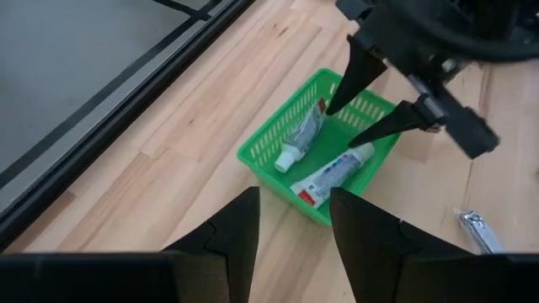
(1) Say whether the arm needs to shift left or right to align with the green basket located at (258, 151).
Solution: left
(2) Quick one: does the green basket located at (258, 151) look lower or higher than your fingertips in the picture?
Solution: higher
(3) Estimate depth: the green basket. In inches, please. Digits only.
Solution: 11
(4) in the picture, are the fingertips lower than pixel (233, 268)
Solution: no
